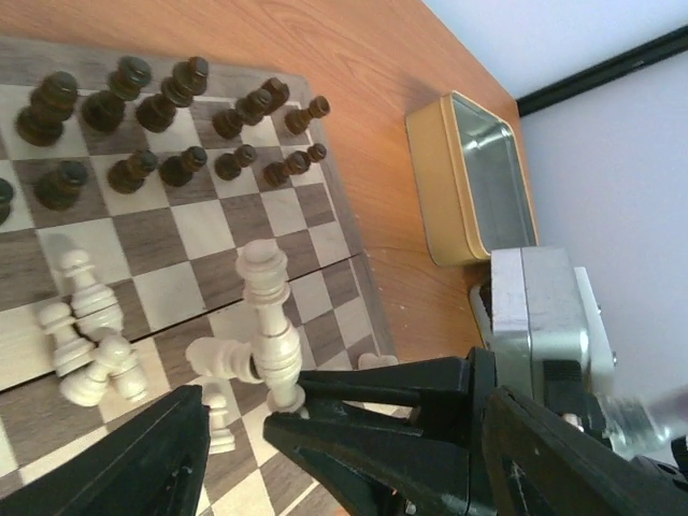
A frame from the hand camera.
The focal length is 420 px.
### How far left or right of the fingertips is the small brown-and-cream checked wooden board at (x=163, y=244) in centimetres?
left: 9.2 centimeters

### Left/right offset of the pale pawn at (x=84, y=387) with respect to the end effector in centimetres?
left: 10.1 centimeters

### how far away is the small brown-and-cream checked wooden board from the camera in this shot
[centimetres]
21.2 centimeters

### how far forward along the gripper's axis is the pale pawn at (x=84, y=387) relative to the finger tips
[centimetres]
5.2 centimeters

